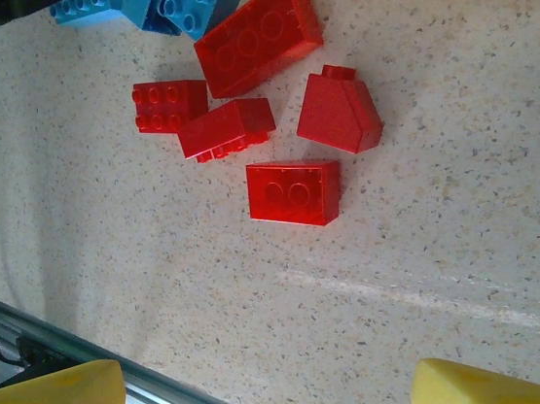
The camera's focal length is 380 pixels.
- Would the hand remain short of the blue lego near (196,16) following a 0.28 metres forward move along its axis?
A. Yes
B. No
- B
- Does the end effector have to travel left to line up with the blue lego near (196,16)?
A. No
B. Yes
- B
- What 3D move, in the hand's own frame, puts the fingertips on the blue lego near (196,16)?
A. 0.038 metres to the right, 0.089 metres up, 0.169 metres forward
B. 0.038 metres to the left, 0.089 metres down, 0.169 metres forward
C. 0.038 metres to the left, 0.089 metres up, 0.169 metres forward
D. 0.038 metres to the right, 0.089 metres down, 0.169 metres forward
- C
